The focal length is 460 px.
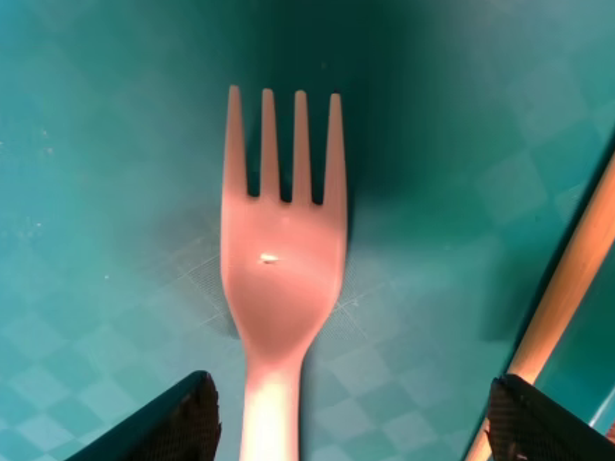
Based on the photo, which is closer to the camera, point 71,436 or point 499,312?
point 499,312

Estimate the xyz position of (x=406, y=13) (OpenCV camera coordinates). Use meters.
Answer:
(0.017, -0.038, 0.078)

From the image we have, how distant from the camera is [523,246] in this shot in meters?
0.093

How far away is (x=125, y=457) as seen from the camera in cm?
6.2

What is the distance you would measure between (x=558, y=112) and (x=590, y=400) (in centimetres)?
6.3

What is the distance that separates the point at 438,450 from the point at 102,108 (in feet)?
0.385

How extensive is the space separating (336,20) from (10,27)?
59 millimetres

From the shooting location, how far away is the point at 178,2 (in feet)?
0.269

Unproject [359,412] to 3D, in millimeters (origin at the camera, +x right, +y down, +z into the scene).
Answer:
(14, 48, 119)

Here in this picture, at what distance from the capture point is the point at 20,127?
0.096 metres

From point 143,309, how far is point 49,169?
0.037 m

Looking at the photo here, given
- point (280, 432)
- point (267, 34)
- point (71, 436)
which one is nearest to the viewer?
point (267, 34)

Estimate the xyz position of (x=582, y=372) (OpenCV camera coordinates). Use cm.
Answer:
(6.1, 3.2, 9.5)

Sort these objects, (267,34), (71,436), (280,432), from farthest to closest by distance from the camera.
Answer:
(71,436) → (280,432) → (267,34)

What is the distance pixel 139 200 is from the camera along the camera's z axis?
0.327 ft

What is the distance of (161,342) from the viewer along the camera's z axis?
0.382 ft

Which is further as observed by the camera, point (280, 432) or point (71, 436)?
point (71, 436)

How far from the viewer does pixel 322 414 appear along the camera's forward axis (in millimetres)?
121

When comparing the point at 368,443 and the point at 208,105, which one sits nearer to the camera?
the point at 208,105

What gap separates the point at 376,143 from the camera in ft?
0.288

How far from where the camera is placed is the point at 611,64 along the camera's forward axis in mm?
76

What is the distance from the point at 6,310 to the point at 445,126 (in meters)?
0.112
